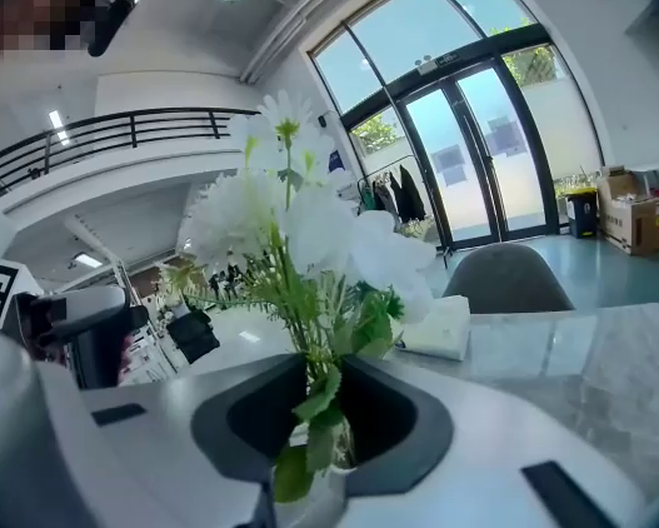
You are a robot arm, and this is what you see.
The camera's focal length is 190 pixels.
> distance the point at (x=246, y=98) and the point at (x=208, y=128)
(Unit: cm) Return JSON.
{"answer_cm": 139.8}
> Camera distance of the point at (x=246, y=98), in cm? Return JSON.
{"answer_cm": 303.3}
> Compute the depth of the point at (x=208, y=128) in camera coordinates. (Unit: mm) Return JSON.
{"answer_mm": 2428}
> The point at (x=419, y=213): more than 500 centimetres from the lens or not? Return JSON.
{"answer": false}
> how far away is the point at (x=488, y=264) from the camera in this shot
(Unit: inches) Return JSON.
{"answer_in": 18.9}
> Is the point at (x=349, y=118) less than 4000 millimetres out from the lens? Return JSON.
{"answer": true}
